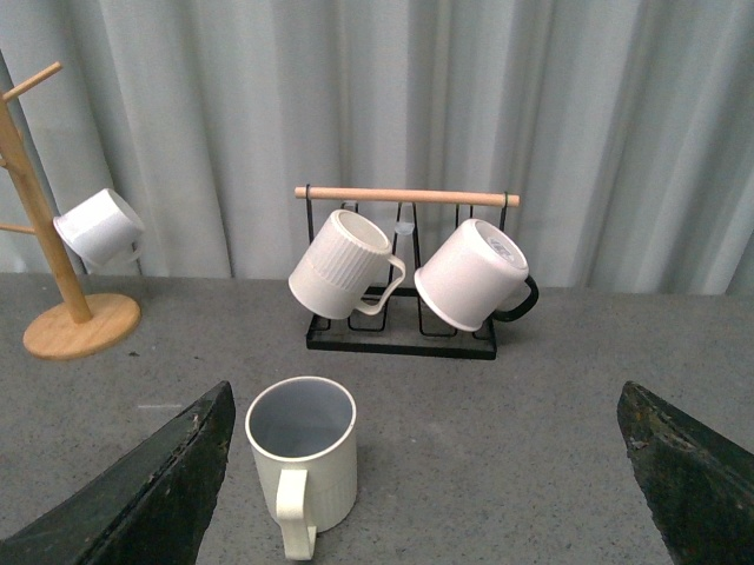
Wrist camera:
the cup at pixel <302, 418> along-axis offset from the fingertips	213 mm
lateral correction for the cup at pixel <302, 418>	Left
